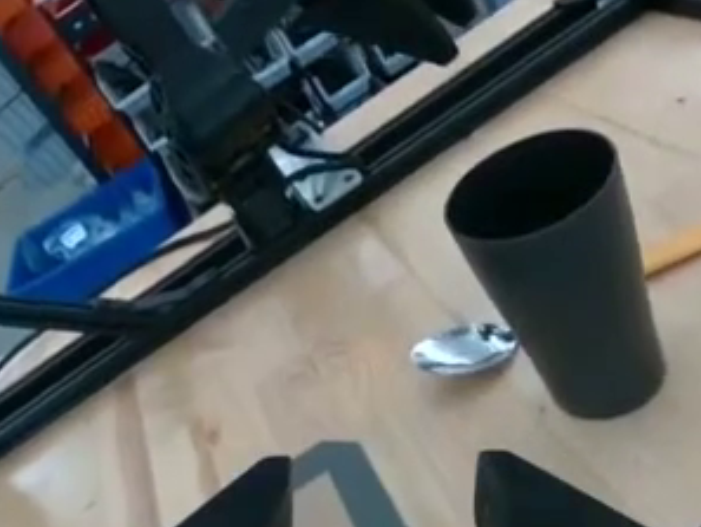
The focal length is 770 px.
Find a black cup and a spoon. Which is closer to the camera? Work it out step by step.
Black cup: pixel (536, 206), depth ≈ 36.1 cm
Spoon: pixel (470, 348), depth ≈ 45.7 cm
Depths: 36.1 < 45.7
Closer: black cup
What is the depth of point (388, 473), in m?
0.44
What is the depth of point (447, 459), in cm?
42.4
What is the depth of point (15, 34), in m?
2.34
